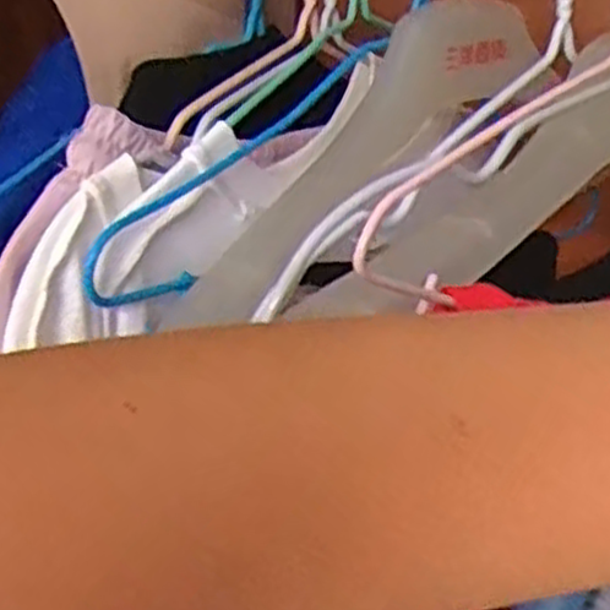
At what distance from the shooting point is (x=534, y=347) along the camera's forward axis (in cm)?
20.1

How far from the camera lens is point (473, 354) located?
0.20 m

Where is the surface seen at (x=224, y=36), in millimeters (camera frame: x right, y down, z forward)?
(-42, -142, 487)

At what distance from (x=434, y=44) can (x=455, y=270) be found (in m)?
0.14

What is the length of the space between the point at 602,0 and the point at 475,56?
0.06 m

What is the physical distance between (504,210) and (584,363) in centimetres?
17.5

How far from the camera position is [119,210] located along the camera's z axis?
1.209 ft

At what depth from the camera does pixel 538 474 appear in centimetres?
18.9

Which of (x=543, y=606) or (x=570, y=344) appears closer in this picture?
(x=570, y=344)

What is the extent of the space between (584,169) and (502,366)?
0.22 metres

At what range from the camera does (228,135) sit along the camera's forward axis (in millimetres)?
404

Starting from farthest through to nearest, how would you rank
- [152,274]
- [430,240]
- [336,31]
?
[336,31], [152,274], [430,240]

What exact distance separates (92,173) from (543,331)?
22.5 cm

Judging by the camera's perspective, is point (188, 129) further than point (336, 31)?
No

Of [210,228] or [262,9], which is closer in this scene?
[210,228]

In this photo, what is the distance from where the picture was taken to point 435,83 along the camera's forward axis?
17.46 inches

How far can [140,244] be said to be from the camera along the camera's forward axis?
372 mm

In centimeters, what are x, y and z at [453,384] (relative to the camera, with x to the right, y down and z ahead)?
(3.1, 1.7, 19.8)

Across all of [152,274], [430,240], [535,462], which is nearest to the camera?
[535,462]

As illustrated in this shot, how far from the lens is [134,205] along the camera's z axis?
1.203 ft

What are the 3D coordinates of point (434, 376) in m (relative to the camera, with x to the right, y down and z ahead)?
(0.027, 0.015, 0.200)

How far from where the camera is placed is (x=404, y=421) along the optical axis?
19.4 centimetres

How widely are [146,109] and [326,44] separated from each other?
0.339 ft
